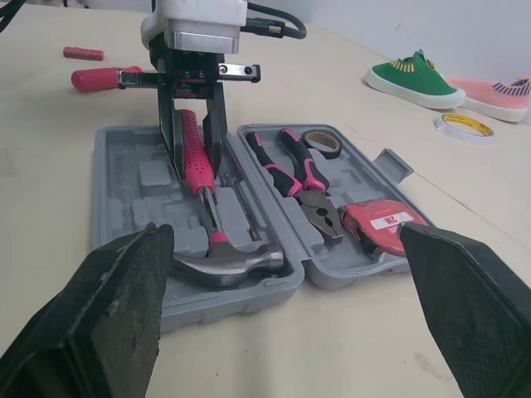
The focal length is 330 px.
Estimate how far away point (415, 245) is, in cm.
9.1
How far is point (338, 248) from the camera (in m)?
0.22
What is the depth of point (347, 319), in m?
0.19
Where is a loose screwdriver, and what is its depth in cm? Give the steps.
Pixel: (100, 80)
Endpoints: (106, 68), (107, 90)
Apparent span = √((107 − 106)² + (90 − 68)²) = 22 px
Physical span ≈ 2.5 cm
Depth = focal length × physical span ÷ apparent span = 330 × 2.5 ÷ 22 = 37.5 cm
